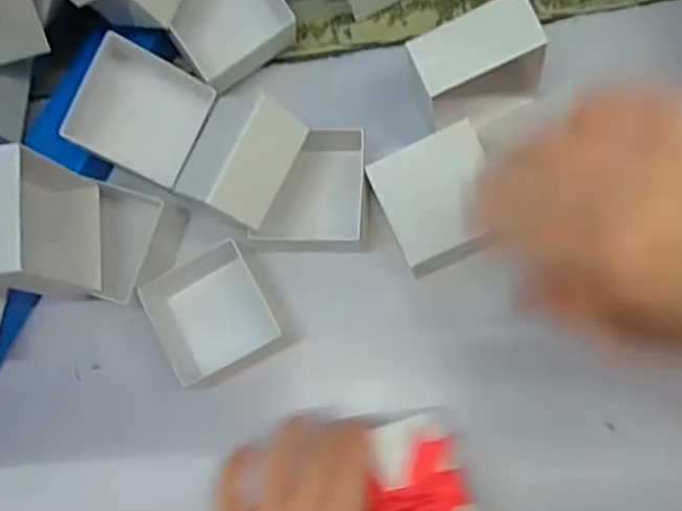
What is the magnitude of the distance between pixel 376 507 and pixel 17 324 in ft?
0.898

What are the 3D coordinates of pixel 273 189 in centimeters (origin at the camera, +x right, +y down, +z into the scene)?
(-3.6, -3.6, 35.7)

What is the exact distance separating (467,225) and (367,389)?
0.122 metres

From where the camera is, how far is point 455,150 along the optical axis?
35.4 cm

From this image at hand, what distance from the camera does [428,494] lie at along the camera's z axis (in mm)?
312

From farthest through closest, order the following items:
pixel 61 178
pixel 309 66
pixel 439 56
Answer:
pixel 309 66
pixel 61 178
pixel 439 56

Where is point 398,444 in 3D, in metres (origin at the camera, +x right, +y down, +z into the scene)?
(0.033, 0.104, 0.318)

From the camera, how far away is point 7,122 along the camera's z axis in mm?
418

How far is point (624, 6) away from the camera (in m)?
0.384

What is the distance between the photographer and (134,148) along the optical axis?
39.3 centimetres

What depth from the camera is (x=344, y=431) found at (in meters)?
0.314

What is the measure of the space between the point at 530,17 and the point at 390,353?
20.4 cm

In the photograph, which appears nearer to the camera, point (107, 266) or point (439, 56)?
point (439, 56)

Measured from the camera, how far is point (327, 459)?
30.6cm

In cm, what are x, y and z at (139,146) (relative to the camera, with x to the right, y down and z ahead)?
(-12.2, -6.4, 39.5)

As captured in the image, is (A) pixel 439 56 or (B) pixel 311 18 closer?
(A) pixel 439 56

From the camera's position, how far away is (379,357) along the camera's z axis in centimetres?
38.1

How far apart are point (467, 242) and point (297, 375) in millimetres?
140

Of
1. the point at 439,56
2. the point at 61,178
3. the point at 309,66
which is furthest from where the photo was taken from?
the point at 309,66

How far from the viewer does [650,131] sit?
21.5 cm

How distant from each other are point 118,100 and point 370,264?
0.187m

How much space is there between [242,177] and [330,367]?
129 mm

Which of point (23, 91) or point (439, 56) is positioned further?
point (23, 91)
